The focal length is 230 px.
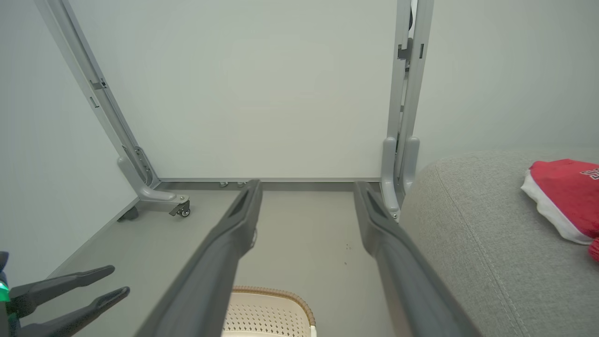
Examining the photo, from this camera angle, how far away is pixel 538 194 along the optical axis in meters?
0.266

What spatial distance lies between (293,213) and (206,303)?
2.672 feet

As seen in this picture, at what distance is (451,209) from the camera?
34.4 centimetres

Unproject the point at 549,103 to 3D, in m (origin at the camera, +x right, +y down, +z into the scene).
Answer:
(0.702, -0.232, 0.603)

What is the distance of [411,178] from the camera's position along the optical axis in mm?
795

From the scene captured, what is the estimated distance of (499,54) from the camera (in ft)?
1.861

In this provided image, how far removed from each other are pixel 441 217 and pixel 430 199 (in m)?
0.050

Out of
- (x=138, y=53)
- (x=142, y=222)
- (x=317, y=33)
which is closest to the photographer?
(x=317, y=33)

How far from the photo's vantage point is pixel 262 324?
525mm

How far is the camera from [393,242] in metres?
0.077

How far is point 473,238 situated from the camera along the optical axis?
289 millimetres

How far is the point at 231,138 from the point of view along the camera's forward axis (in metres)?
0.853

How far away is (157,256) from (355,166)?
767mm

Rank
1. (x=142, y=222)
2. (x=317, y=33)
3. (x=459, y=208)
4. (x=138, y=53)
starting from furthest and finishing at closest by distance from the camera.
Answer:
(x=142, y=222), (x=138, y=53), (x=317, y=33), (x=459, y=208)

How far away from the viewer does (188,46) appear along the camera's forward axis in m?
0.688

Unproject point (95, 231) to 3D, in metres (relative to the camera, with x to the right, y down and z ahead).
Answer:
(-0.709, 0.162, 0.759)

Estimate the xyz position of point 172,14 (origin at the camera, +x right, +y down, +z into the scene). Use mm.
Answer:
(-373, -498, 640)

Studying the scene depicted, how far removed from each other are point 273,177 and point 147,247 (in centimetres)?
52.8

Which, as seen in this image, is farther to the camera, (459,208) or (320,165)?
(320,165)

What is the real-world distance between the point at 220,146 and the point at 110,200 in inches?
17.39

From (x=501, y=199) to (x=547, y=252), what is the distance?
0.306 feet

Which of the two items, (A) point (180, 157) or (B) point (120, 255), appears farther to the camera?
(A) point (180, 157)

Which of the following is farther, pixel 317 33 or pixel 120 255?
pixel 120 255
